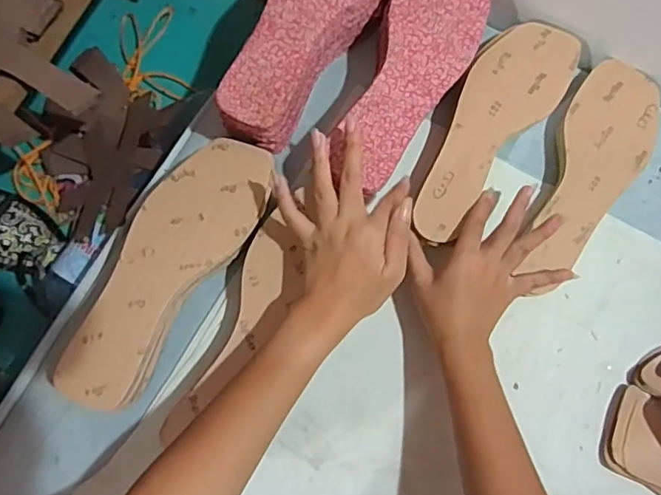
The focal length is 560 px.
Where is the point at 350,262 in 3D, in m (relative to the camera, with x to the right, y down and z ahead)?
(0.016, 0.011, 0.418)

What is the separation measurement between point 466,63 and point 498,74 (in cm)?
4.9

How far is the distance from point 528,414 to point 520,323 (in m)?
0.081

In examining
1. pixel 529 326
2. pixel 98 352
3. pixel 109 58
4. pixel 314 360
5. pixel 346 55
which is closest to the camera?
pixel 314 360

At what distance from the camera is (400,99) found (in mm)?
477

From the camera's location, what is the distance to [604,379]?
1.594ft

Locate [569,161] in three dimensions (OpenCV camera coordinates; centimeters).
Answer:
(22.5, -8.1, 50.6)

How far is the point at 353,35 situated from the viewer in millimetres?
540

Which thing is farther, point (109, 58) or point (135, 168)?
point (109, 58)

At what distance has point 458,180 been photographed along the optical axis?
49.5 centimetres

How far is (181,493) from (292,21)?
378mm

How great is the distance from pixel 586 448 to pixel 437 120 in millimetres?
336

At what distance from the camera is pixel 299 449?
48.5cm

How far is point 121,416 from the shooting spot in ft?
1.637

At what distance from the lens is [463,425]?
1.336 ft

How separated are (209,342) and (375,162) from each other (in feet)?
0.715

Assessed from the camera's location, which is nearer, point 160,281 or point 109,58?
point 160,281

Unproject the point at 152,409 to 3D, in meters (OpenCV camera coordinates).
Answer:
(-0.154, 0.141, 0.499)

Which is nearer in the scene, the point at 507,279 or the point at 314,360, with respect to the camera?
the point at 314,360

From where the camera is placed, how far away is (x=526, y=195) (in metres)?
0.474

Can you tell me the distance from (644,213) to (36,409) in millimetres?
588

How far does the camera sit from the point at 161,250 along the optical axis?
18.60 inches

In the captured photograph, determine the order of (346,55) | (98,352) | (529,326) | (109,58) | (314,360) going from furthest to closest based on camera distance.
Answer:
(109,58), (346,55), (529,326), (98,352), (314,360)
